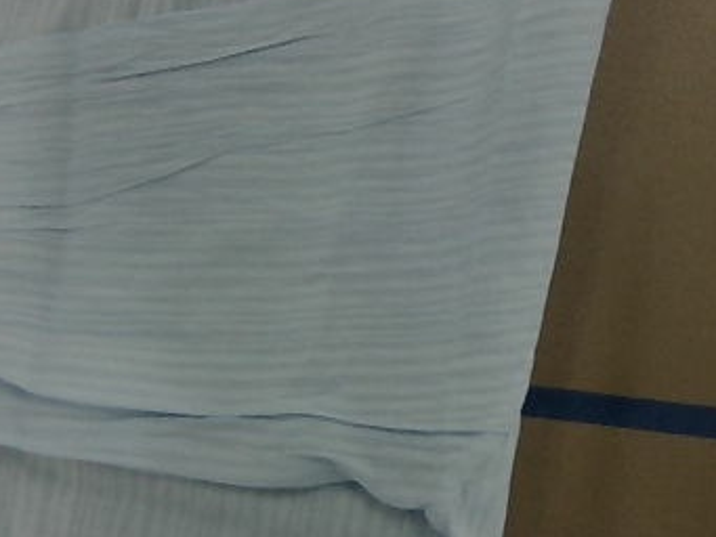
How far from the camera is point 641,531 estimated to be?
0.296 metres

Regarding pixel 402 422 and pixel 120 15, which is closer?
pixel 402 422

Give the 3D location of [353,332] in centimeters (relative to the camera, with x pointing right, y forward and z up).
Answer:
(-0.1, 30.6, -2.0)

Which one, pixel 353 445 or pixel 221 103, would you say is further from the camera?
pixel 221 103

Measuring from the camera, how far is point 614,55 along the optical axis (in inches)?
12.48

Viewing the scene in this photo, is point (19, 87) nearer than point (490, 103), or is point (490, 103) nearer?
point (490, 103)

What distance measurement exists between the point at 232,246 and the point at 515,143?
0.318 ft

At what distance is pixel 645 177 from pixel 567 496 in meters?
0.105

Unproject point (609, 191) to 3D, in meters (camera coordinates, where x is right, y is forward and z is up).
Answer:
(0.082, 0.311, 0.025)

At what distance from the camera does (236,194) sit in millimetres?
321

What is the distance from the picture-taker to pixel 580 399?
0.995 ft

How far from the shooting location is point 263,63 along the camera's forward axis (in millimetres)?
327

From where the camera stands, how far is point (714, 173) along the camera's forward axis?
30.8 centimetres

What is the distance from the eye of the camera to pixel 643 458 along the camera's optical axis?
0.299 meters

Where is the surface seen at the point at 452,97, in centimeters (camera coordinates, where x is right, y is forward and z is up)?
(3.1, 31.7, 5.6)

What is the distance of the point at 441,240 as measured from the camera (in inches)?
12.13

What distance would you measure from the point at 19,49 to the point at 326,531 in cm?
19.2

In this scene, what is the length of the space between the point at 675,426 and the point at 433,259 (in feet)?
0.300

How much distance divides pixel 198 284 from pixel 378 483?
86 millimetres

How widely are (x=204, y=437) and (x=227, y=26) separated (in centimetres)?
13.7

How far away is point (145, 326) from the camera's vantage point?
0.313 m
